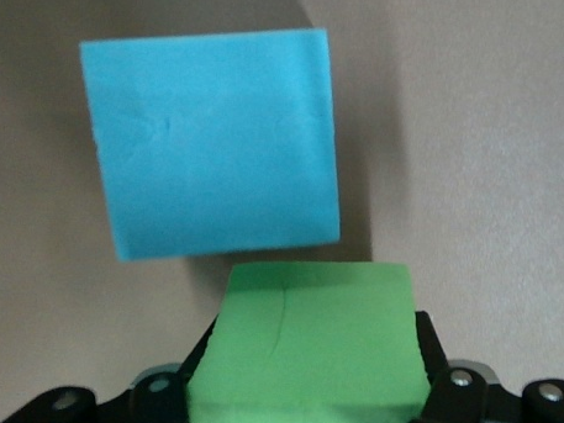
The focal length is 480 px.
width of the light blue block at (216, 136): 6.0 centimeters.
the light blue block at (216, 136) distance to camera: 12.3 centimeters.
